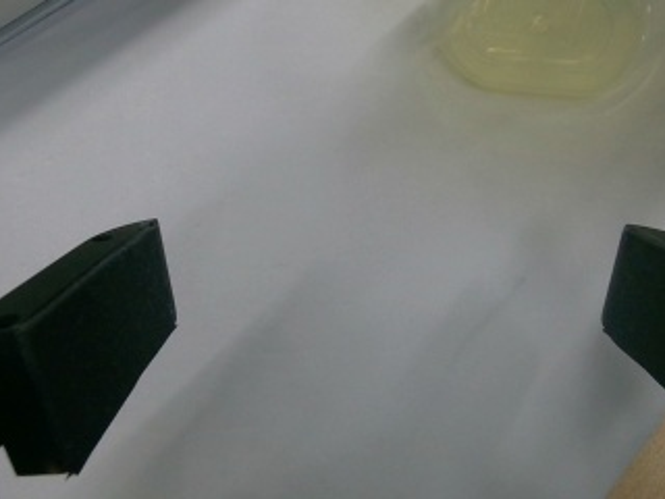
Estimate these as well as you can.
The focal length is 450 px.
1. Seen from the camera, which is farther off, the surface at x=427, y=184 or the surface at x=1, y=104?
The surface at x=1, y=104, by depth.
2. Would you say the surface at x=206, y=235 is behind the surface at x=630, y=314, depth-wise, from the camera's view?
yes
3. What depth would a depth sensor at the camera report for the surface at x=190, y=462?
Depth: 112 millimeters.
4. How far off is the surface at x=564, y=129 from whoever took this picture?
Looks like 138 millimeters.
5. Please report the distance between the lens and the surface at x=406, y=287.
It's roughly 124 millimeters from the lens.
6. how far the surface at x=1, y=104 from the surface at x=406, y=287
~164 millimeters
